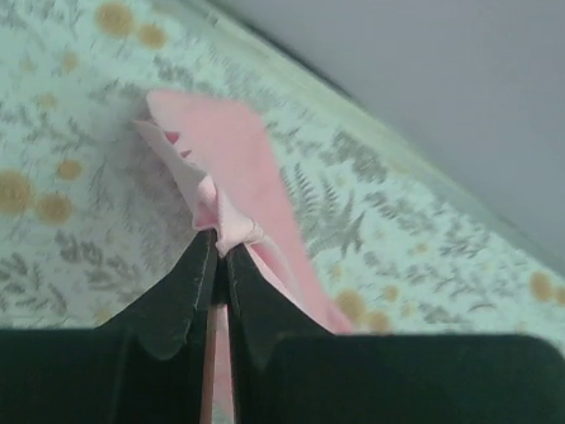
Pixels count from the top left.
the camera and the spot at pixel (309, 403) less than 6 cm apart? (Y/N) Y
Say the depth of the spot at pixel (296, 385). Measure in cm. 3.3 cm
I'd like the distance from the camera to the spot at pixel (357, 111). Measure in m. 0.596 m
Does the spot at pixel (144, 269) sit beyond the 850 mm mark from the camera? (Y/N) N
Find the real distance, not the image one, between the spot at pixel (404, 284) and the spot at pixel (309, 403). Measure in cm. 57.3 cm
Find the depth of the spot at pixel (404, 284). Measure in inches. 23.0 in
